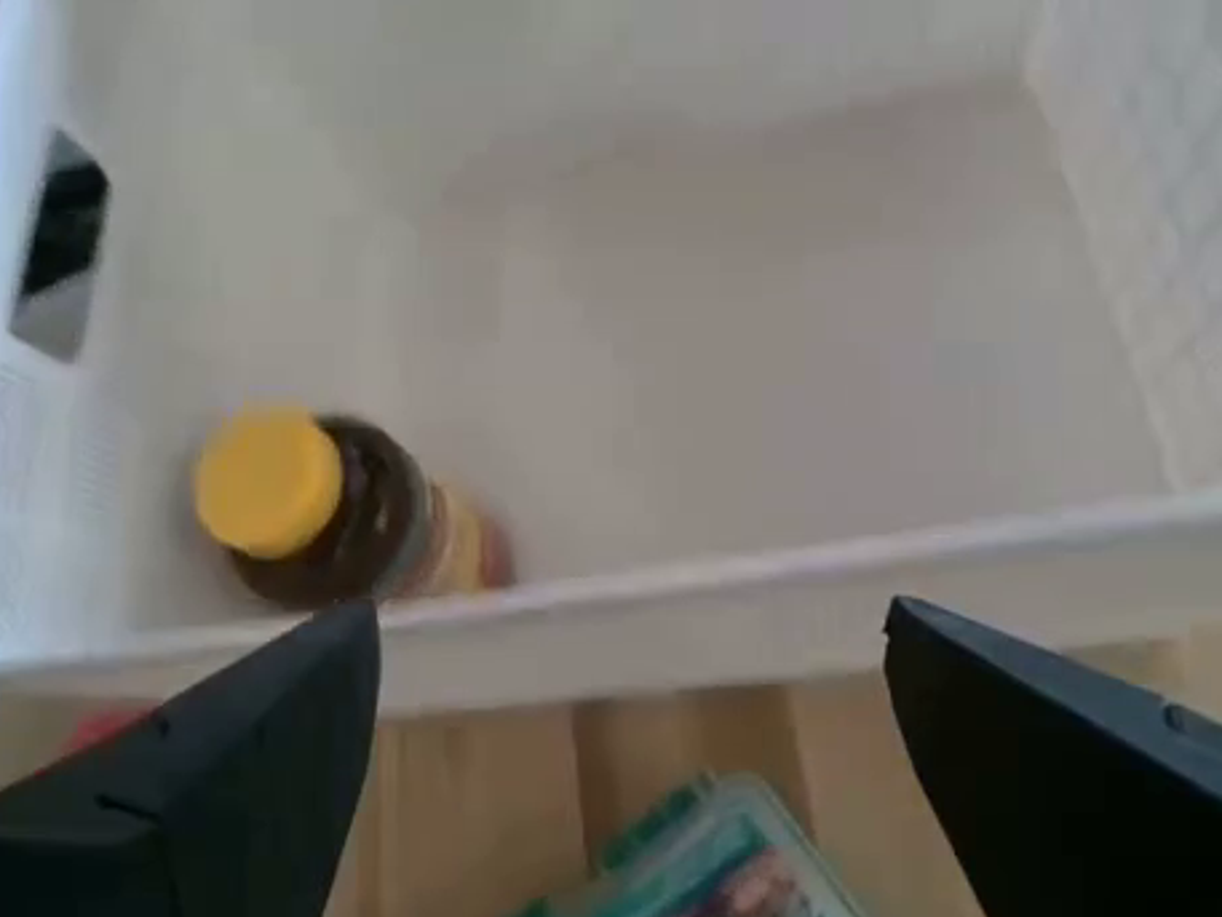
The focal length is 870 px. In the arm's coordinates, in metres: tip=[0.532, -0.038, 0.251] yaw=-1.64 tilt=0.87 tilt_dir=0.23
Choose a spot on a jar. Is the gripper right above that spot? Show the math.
Jar: pixel (324, 509)
Spot straight below the gripper: (818, 812)
Gap right in the picture: about -0.128 m
Gap up in the picture: about 0.081 m
Picture right, in the arm's axes = (cos(yaw), sin(yaw)) = (cos(-1.64), sin(-1.64)) = (-0.069, -0.998)
Picture up, in the arm's axes = (-sin(yaw), cos(yaw)) = (0.998, -0.069)
Move = gap right * picture right + gap up * picture up = -0.128 * (-0.069, -0.998) + 0.081 * (0.998, -0.069) = (0.090, 0.122) m
Target = tip + move = (0.532, -0.038) + (0.090, 0.122) = (0.622, 0.084) m
Length of the move = sqrt(0.090^2 + 0.122^2) = 0.152 m
Lined up (within 0.02 m)? 0.152 >= 0.02, so no
